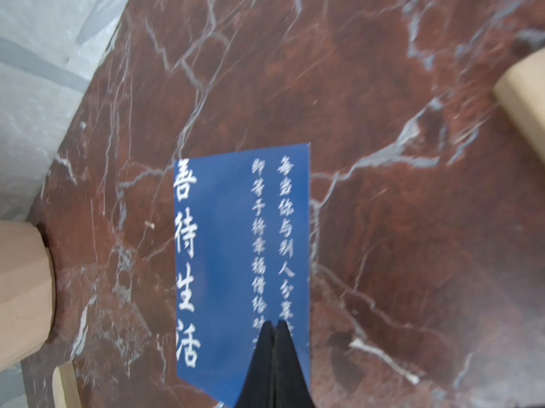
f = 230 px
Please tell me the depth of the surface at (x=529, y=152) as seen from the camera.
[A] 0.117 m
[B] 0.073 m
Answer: B
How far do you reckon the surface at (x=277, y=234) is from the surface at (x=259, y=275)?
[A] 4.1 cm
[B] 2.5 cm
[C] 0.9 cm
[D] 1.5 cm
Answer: B
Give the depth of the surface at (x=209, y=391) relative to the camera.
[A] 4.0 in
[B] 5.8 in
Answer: B
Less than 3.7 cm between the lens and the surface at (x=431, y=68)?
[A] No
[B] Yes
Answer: A
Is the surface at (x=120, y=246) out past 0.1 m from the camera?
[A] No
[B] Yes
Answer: B
